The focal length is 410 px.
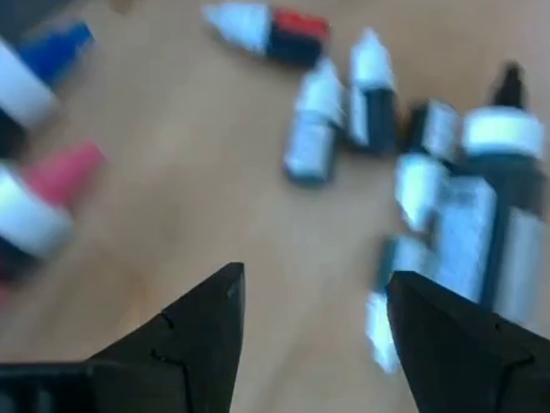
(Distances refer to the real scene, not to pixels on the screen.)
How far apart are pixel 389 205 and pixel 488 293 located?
0.051 metres

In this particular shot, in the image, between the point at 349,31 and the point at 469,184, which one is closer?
the point at 469,184

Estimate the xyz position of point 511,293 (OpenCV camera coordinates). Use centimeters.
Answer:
(7.7, 2.8, 12.8)

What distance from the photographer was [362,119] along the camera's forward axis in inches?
5.96

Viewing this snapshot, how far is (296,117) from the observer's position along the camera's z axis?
0.162 metres

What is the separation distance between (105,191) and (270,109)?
7.2 centimetres

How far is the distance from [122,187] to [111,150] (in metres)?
0.016

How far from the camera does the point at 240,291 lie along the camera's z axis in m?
0.092

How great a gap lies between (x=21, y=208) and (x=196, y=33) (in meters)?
0.095

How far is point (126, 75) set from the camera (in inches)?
6.42

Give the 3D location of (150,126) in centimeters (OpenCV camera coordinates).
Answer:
(-4.9, -3.2, 16.1)

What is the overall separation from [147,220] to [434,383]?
116mm

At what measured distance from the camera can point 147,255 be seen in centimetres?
15.5

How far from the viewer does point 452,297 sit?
0.084 metres

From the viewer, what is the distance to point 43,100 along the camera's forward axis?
0.143 m

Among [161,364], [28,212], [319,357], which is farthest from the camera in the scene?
[319,357]

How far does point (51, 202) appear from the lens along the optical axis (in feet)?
0.443

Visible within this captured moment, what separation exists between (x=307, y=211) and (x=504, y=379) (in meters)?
0.107

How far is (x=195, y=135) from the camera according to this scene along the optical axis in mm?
162

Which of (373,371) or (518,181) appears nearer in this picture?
(518,181)

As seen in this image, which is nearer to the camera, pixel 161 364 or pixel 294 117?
pixel 161 364

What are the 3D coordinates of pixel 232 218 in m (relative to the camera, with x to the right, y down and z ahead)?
(-0.017, 0.005, 0.159)

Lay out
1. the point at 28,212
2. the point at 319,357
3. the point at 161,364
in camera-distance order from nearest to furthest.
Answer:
the point at 161,364 < the point at 28,212 < the point at 319,357
